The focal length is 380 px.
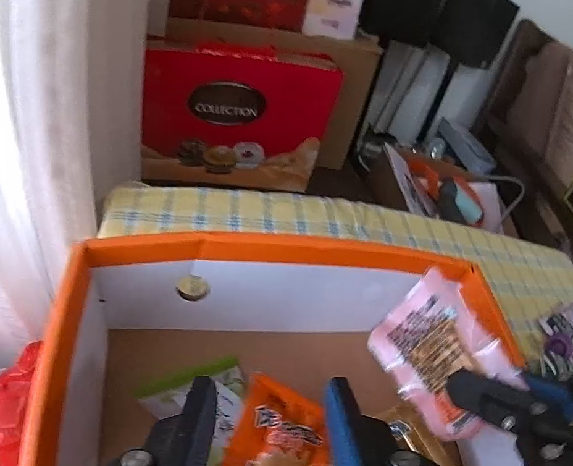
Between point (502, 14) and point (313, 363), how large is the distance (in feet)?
3.126

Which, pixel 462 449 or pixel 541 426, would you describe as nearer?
pixel 541 426

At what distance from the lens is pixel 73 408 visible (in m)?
0.141

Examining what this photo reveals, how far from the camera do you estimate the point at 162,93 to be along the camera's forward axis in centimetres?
51.0

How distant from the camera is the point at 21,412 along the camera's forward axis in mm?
242

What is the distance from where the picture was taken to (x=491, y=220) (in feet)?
2.619

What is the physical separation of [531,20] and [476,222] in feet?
2.428

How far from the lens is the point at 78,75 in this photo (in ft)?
0.711

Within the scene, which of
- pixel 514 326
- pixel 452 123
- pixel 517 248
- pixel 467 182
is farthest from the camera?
pixel 452 123

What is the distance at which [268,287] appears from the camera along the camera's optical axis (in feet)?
0.751

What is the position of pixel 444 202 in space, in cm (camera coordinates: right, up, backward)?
(32.9, 7.2, -74.8)

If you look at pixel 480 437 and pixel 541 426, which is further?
pixel 480 437

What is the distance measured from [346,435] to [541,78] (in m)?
1.173

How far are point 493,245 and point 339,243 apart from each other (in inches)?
10.89

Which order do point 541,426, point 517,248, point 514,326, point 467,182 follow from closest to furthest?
point 541,426 < point 514,326 < point 517,248 < point 467,182

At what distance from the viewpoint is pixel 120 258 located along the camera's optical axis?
0.629 feet

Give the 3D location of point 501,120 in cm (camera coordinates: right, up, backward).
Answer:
(65.8, 37.0, -101.0)

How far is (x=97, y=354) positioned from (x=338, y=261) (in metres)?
0.152

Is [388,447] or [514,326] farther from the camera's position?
[514,326]

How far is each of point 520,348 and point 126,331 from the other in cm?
33.3

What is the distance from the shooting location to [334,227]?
34.2cm

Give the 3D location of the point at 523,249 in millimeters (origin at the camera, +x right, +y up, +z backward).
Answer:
(303, -11, -419)

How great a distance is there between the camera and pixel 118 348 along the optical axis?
0.703 ft
